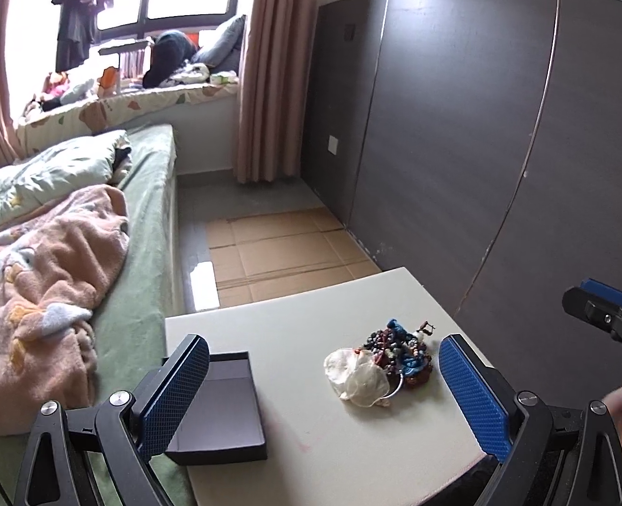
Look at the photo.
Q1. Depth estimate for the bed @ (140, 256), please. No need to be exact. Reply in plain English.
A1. The bed @ (140, 256) is at a depth of 508 millimetres.

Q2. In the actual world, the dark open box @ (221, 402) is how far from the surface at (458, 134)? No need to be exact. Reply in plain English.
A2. Between the dark open box @ (221, 402) and the surface at (458, 134), the distance is 869 millimetres.

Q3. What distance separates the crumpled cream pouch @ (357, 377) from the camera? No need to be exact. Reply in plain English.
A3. Looking through the camera, the crumpled cream pouch @ (357, 377) is about 329 millimetres away.

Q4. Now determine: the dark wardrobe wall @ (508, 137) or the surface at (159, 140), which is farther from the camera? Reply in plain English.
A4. Comparing how far the dark wardrobe wall @ (508, 137) and the surface at (159, 140) are from the camera, the farther is the surface at (159, 140).

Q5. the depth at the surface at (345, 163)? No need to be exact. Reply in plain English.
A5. The depth of the surface at (345, 163) is 1382 millimetres.

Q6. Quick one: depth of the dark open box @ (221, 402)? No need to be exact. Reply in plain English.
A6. The distance from the camera to the dark open box @ (221, 402) comes out to 263 millimetres.

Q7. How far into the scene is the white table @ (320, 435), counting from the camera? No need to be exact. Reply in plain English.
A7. The distance from the camera to the white table @ (320, 435) comes out to 288 millimetres.

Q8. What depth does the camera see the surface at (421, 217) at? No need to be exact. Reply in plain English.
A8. The picture puts the surface at (421, 217) at a depth of 954 millimetres.

